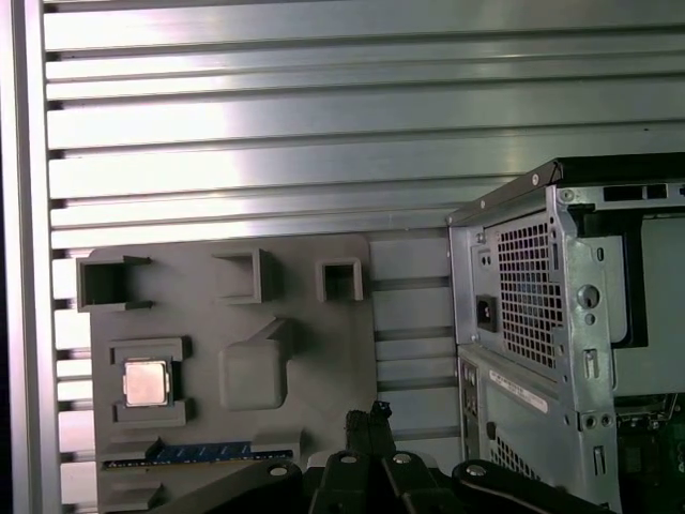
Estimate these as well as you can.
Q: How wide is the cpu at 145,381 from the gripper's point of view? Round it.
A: About 3cm.
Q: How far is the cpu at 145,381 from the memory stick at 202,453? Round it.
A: Best guess: 7cm.
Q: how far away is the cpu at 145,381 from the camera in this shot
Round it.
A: Estimated at 31cm.
